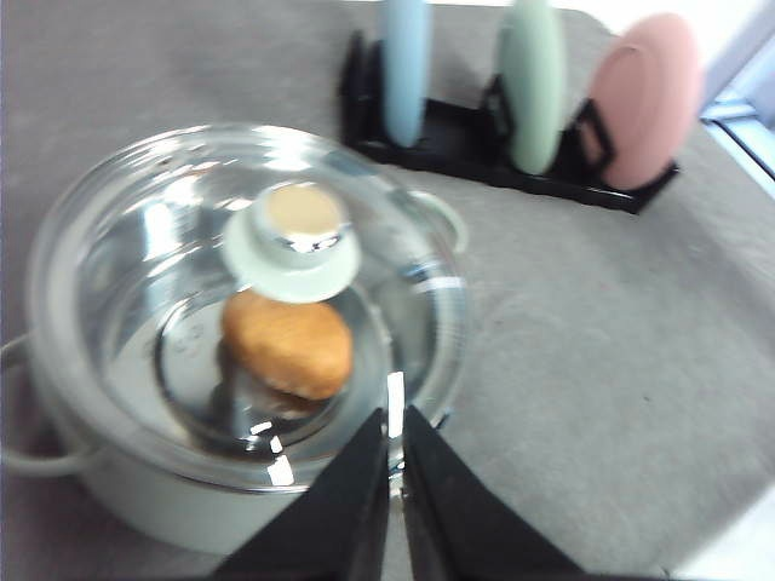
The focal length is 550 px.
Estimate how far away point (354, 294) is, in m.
0.443
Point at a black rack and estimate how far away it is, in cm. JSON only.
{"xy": [464, 139], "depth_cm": 68.9}
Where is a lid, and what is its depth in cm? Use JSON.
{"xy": [187, 218], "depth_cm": 36.8}
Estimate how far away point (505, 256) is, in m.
0.606
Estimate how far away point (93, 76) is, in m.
0.557
